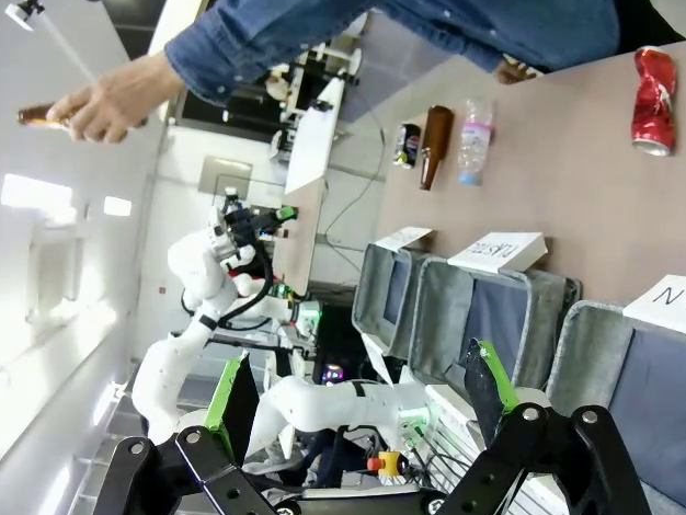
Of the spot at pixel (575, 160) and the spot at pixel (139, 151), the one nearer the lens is the spot at pixel (575, 160).
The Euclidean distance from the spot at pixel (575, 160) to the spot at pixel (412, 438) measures 0.79 meters.
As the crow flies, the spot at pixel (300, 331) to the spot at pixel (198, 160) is 3.90 meters.
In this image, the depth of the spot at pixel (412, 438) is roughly 0.96 meters.
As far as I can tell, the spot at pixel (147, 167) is 4.74 meters from the camera.
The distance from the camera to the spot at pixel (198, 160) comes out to 5.17 meters.
